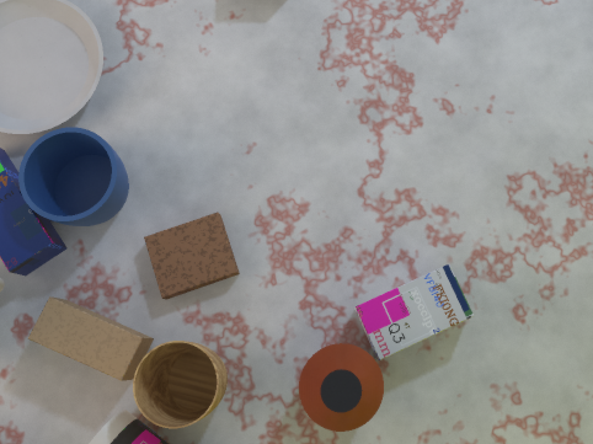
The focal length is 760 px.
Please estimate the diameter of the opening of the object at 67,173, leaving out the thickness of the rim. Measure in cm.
8.3 cm
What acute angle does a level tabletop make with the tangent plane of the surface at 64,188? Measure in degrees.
0 degrees
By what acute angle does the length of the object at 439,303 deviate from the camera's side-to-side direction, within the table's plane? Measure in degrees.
23 degrees
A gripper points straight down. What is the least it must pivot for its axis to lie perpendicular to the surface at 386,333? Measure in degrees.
0 degrees
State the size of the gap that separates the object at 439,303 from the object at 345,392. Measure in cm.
0.6 cm
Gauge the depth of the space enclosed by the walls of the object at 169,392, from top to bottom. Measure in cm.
9.8 cm
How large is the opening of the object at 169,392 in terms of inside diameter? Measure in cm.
7.0 cm
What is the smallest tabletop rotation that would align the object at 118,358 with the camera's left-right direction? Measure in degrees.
24 degrees
